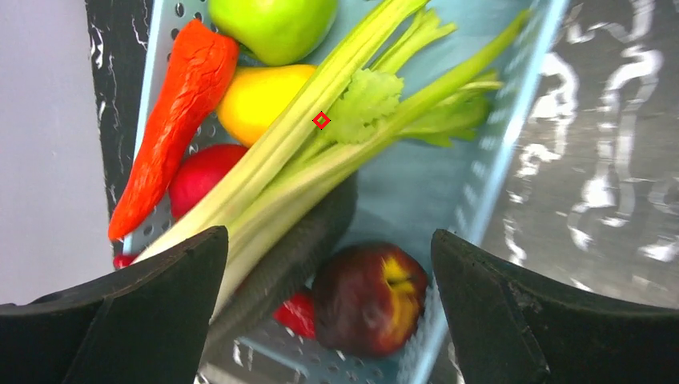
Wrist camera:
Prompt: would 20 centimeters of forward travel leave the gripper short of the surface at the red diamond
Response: No

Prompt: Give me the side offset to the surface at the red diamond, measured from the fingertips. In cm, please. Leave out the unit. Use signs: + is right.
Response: -0.5

